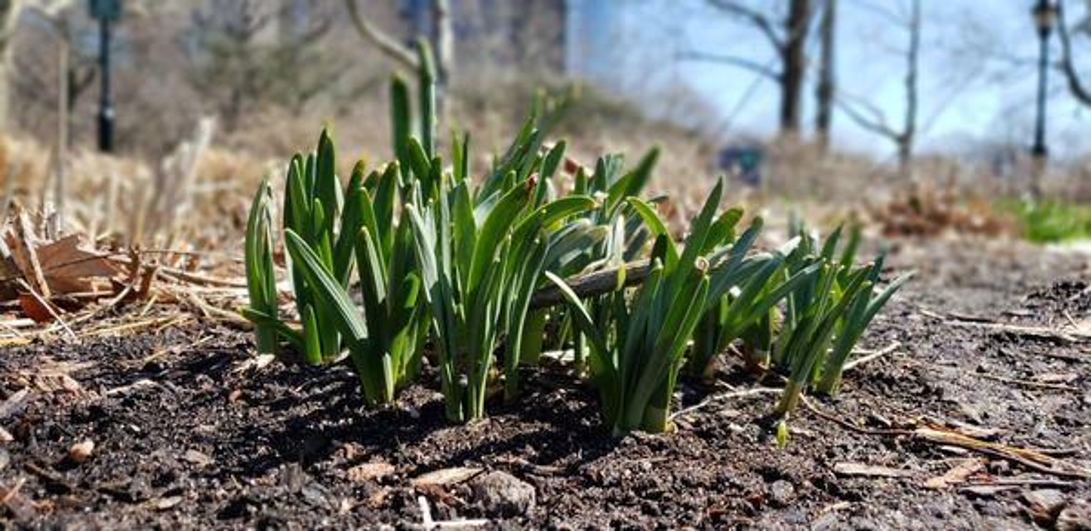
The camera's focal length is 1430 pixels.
Q: how far apart the cluster of green shoots at (526, 248) and the young plant at (479, 275)
Use cm. Digits only.
A: 3.4
Q: hey which is further back, the small rock at (504, 493) or the small twig at (1026, 330)
A: small twig
Q: Depth to the young plant at (479, 275), please. Use cm. Digits only.
A: 74.9
Q: Give the 3D distance separating the small rock at (504, 493) and the wood chip at (870, 471). Use cm. Digits only.
A: 19.5
